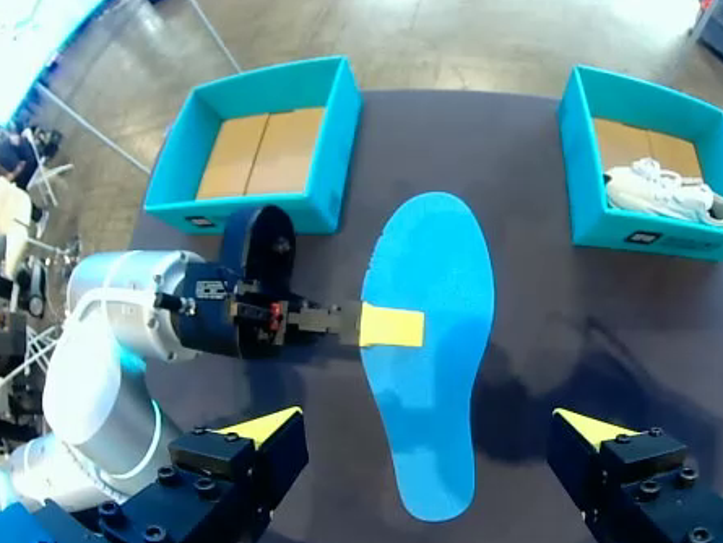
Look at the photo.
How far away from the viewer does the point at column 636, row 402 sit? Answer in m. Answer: 0.398
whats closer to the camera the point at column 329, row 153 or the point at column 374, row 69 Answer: point at column 329, row 153
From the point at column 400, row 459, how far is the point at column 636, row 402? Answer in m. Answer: 0.464
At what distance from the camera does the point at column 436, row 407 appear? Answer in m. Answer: 0.210
